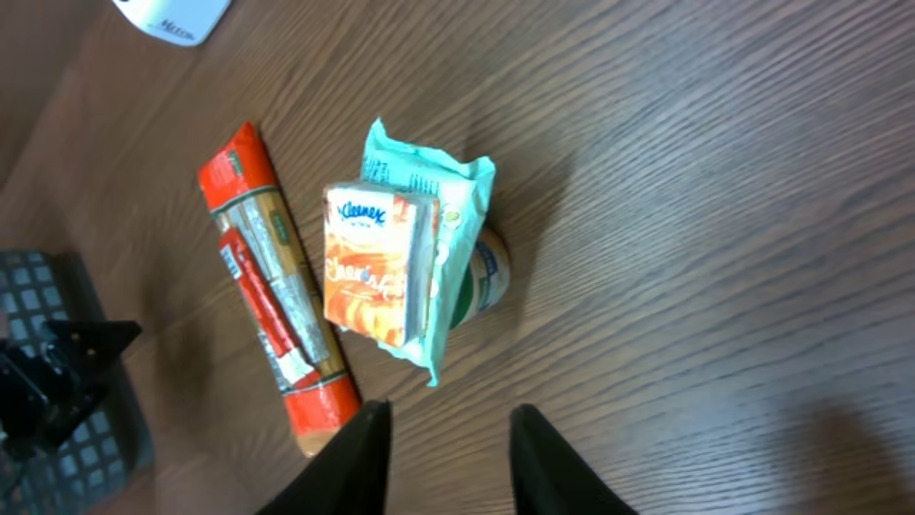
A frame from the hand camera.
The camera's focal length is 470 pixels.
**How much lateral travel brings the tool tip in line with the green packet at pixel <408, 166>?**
Approximately 24 mm left.

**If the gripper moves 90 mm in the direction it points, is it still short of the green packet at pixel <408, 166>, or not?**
yes

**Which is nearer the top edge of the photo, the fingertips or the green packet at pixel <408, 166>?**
The green packet at pixel <408, 166> is nearer the top of the photo than the fingertips.

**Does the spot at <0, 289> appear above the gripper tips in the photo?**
Yes.

